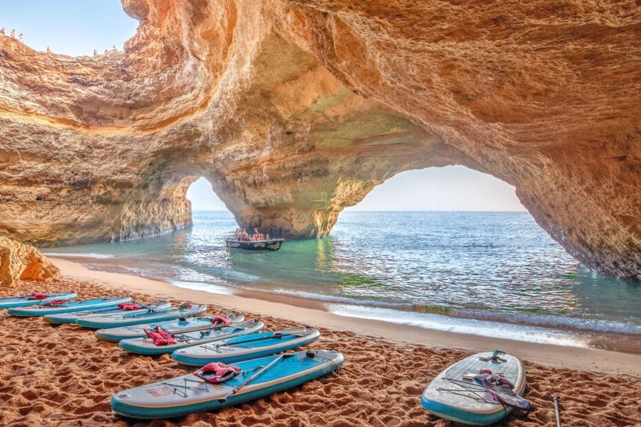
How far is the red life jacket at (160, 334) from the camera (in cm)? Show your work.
Endpoints: (146, 336), (174, 336)
True size ≈ 33.4 cm
Size in the image = 174 − 146 = 28 px
Focal length ≈ 350 px
Depth = focal length × true size / size in the image = 350 × 33.4 / 28 = 417.5 cm
